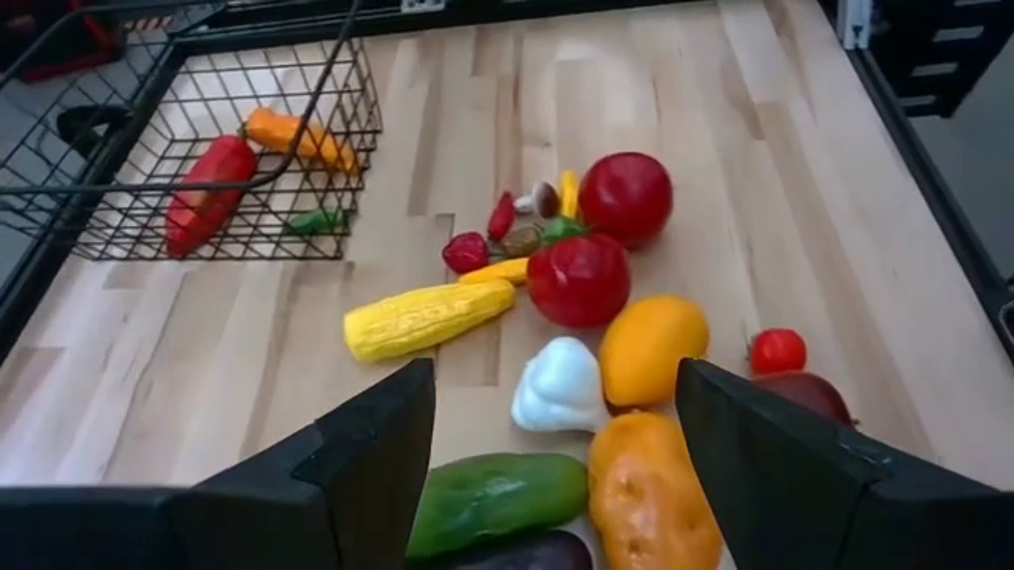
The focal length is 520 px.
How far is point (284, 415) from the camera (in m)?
0.353
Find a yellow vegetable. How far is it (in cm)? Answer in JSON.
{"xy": [656, 334], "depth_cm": 29.5}
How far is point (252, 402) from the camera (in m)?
0.361
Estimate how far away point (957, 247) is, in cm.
35.6
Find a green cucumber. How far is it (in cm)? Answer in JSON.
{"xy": [498, 493], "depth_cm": 27.6}
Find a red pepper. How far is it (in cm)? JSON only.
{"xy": [466, 250], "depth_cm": 38.4}
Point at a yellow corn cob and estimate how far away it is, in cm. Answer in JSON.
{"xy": [400, 325], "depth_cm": 34.1}
